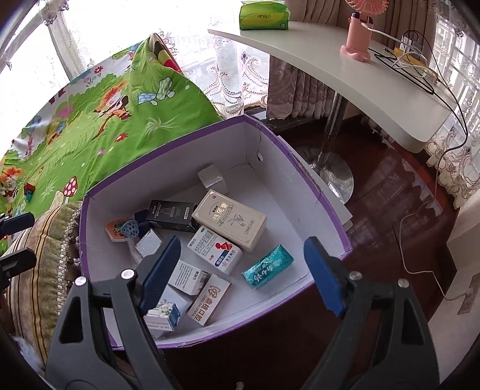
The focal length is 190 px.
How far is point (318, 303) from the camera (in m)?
0.614
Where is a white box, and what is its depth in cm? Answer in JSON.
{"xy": [209, 245], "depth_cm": 24.1}
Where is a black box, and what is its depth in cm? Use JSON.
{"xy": [165, 214], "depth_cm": 27.1}
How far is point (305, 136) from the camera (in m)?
1.080
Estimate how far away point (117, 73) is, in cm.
44.5
